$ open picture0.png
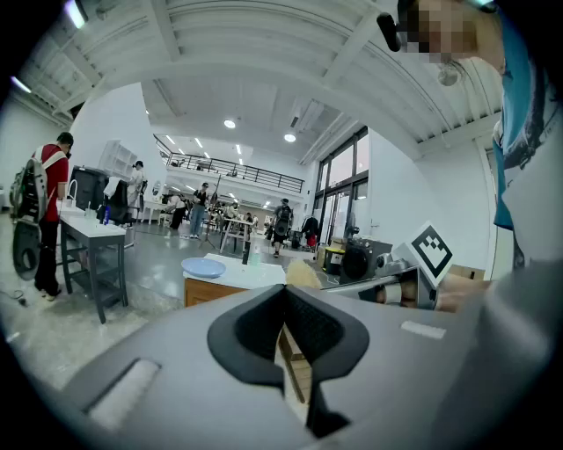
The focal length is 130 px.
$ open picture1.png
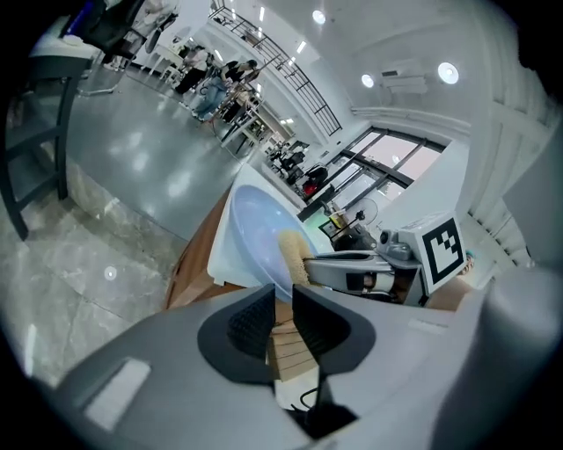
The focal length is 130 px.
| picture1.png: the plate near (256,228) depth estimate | 0.25m |
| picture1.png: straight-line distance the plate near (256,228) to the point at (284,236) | 0.12m |
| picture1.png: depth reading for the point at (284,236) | 0.15m |
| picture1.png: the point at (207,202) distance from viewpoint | 0.97m |
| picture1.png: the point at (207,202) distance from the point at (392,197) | 3.70m |
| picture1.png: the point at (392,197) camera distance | 2.67m |
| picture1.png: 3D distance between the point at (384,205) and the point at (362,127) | 3.70m |
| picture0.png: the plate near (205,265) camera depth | 0.71m |
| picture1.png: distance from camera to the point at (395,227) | 2.10m |
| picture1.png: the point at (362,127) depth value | 4.10m |
